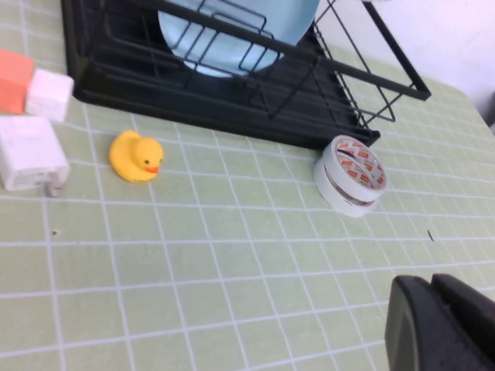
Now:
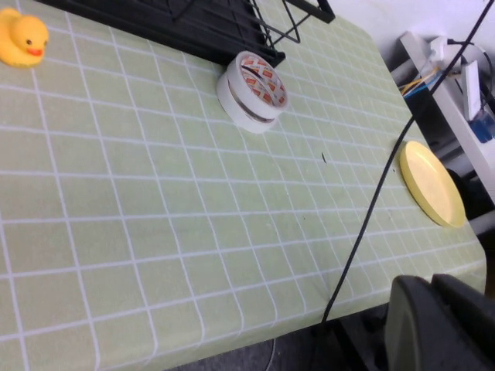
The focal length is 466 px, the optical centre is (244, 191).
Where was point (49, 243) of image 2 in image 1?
[169, 356]
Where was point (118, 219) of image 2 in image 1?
[231, 325]
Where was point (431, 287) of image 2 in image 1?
on the gripper
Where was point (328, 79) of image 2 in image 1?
[425, 148]
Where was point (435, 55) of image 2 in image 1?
out of view
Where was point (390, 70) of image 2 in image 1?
[490, 126]
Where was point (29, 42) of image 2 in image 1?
[147, 161]
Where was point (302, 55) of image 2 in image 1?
[396, 126]
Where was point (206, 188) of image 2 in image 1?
[311, 282]
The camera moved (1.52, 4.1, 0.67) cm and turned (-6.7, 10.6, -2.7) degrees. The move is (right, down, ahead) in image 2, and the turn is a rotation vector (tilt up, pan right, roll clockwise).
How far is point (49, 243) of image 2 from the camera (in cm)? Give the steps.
In image 1: (169, 356)
Lens distortion: small
Corrected for the turn = (169, 356) rotated by (6.7, -10.6, 2.7) degrees = (74, 297)
Parallax in y = 297 - 243 = 54 px
Pixels from centre = 297 - 191 = 106 px
Depth = (focal length * move down - pixels from centre * move ahead) / parallax = (466 * 4.1 - 106 * 0.67) / 54 = (1910.6 - 71.02) / 54 = 1839.58 / 54 = 34.1 cm
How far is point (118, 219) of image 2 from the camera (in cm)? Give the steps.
In image 1: (231, 325)
Lens distortion: small
Corrected for the turn = (231, 325) rotated by (6.7, -10.6, 2.7) degrees = (140, 267)
Parallax in y = 267 - 219 = 48 px
Pixels from centre = 267 - 191 = 76 px
Depth = (focal length * move down - pixels from centre * move ahead) / parallax = (466 * 4.1 - 76 * 0.67) / 48 = (1910.6 - 50.92) / 48 = 1859.68 / 48 = 38.7 cm
